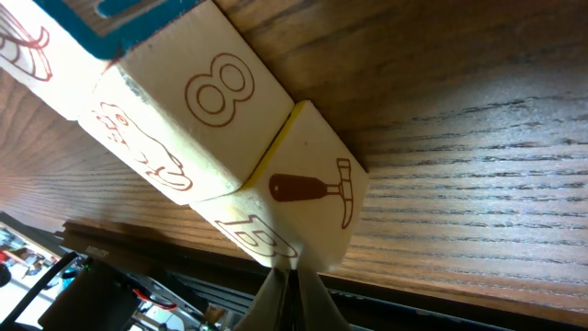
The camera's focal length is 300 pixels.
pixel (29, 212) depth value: 0.448 m
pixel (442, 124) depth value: 0.065 m
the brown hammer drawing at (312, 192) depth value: 0.073 m
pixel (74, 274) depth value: 0.272 m
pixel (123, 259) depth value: 0.247 m
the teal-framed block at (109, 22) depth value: 0.052 m
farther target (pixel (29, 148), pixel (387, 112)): Pixel (29, 148)
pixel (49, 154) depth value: 0.196 m
